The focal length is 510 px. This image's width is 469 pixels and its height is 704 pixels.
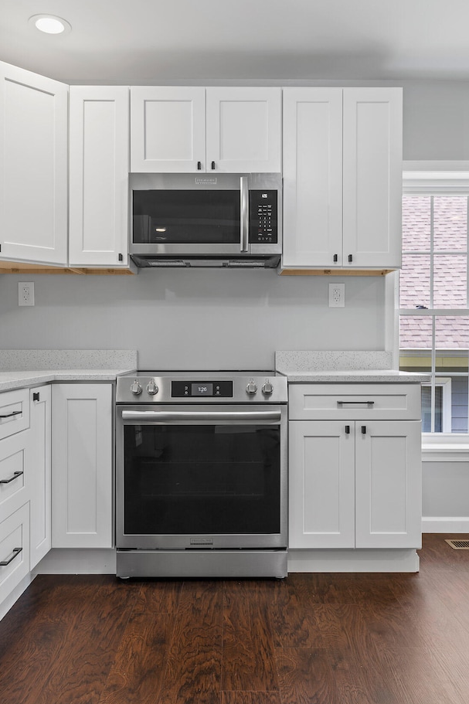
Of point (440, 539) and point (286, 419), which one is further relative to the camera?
point (440, 539)

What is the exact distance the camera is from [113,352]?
2870mm

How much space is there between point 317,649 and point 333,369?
147 cm

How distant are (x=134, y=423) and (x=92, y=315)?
0.86 metres

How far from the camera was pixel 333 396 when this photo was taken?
7.83 feet

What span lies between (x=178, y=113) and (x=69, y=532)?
6.84 ft

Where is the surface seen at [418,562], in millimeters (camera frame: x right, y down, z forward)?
(874, 999, 2437)

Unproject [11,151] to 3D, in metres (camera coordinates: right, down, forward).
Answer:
(-1.04, -0.94, 2.36)

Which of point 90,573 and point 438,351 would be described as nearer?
point 90,573

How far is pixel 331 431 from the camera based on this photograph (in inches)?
93.8

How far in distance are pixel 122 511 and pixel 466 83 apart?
117 inches

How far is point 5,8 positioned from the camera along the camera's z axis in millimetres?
2233

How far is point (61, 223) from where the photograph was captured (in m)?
2.54

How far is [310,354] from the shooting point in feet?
9.48

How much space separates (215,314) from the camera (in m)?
2.90

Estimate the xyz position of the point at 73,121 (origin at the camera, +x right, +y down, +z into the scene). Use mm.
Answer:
(-808, -1153, 2528)

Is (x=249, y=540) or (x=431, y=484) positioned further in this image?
(x=431, y=484)

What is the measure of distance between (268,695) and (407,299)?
223cm

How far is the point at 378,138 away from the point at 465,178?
78cm

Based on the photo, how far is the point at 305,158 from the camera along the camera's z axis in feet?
8.38

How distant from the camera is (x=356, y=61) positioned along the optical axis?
2.70 m
